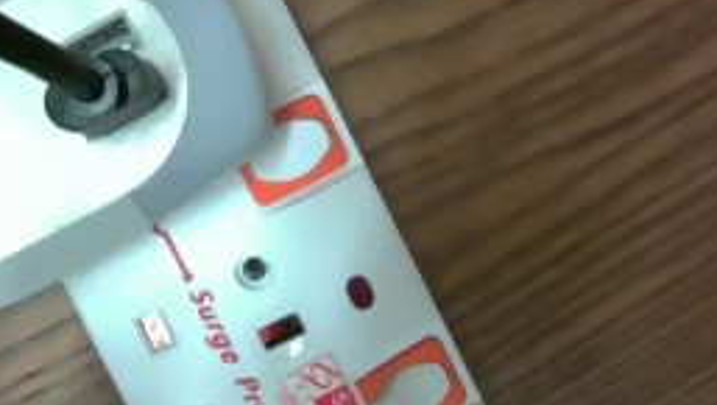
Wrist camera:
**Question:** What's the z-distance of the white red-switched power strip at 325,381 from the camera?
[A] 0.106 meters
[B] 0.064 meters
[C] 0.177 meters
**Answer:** C

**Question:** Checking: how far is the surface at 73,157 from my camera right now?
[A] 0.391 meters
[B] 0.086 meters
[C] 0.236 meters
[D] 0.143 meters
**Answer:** D

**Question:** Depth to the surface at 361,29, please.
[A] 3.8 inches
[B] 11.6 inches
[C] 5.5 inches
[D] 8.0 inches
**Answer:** D

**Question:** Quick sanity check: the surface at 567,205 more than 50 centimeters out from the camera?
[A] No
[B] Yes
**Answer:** A

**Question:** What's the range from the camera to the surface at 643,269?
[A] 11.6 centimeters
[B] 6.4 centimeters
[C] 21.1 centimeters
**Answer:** C

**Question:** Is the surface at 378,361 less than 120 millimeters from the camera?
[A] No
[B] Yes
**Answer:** A

